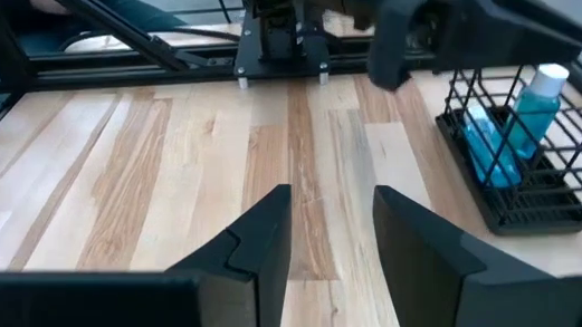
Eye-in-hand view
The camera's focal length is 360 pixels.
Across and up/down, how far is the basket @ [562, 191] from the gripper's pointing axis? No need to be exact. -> The gripper should go 21 centimetres right and 10 centimetres down.
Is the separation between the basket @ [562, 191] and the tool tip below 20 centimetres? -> no
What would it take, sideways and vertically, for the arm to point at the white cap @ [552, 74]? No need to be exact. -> 20 centimetres right and 0 centimetres up.
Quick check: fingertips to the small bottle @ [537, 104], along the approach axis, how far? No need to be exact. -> Estimated 20 centimetres.
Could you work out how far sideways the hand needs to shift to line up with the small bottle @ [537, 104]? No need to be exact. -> I'd say 19 centimetres right.
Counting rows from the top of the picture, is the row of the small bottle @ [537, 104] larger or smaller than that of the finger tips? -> The row number is smaller for the small bottle @ [537, 104].
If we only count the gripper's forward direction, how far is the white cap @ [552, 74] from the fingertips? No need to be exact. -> Looks like 20 centimetres.
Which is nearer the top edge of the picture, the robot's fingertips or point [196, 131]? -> Point [196, 131] is nearer the top of the picture than the robot's fingertips.
